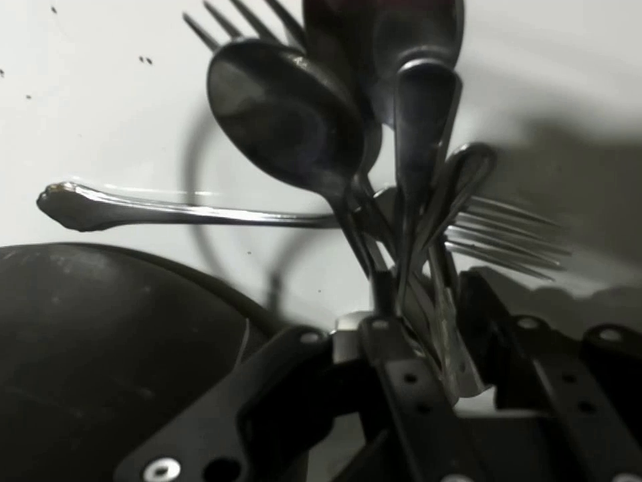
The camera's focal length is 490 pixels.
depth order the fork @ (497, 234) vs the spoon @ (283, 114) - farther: fork
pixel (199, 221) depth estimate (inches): 7.1
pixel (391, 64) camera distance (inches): 5.3
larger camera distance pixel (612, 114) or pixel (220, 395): pixel (612, 114)
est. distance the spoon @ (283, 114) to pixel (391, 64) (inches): 1.3
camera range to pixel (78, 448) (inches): 4.8
